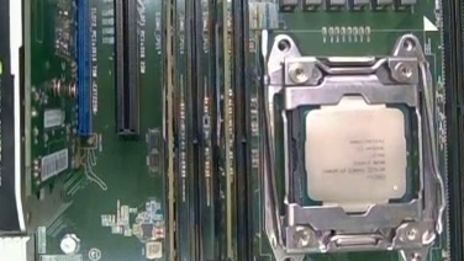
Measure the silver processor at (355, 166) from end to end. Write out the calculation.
Real size ≈ 4.8 cm
Edges: (355, 97), (355, 211)
Size in pixels = 211 - 97 = 114 px
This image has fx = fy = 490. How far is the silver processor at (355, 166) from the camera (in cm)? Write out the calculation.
Depth = focal length * real size / size in pixels = 490 * 4.8 / 114 = 20.6 cm
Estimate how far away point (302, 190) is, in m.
0.207
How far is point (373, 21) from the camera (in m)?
0.215
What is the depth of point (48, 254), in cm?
20.5
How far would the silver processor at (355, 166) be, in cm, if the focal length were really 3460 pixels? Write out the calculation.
Depth = focal length * real size / size in pixels = 3460 * 4.8 / 114 = 145.7 cm
